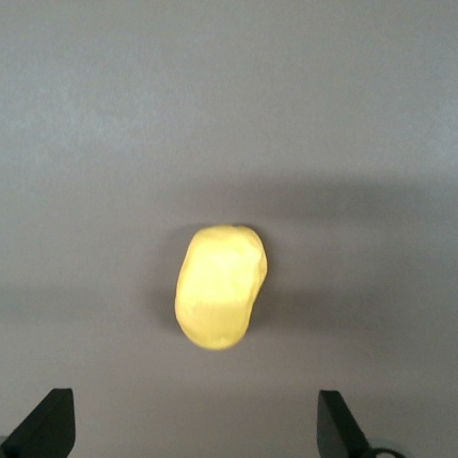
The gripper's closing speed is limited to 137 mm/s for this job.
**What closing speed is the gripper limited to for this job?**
The gripper's closing speed is limited to 137 mm/s.

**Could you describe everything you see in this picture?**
A smooth, rounded yellow lump sits alone on a plain grey surface, casting soft shadows. Two dark gripper fingers poke in at the bottom left and bottom right corners.

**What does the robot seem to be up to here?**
Probably picking something up

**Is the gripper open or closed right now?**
Open

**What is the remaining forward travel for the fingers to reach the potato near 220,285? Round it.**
About 0.11m.

